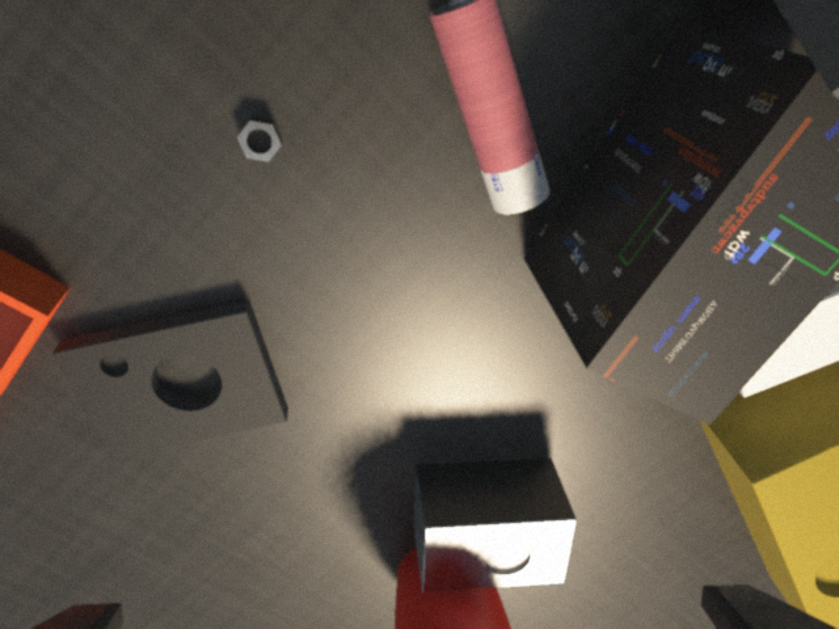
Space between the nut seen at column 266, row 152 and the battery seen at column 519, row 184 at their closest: 6.1cm
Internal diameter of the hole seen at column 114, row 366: 1.1cm
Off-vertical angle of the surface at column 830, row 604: 90°
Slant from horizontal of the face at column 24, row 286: 90°
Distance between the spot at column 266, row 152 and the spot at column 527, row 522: 18.3cm
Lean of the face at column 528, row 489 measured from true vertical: 0°
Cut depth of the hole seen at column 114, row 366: 0.4cm
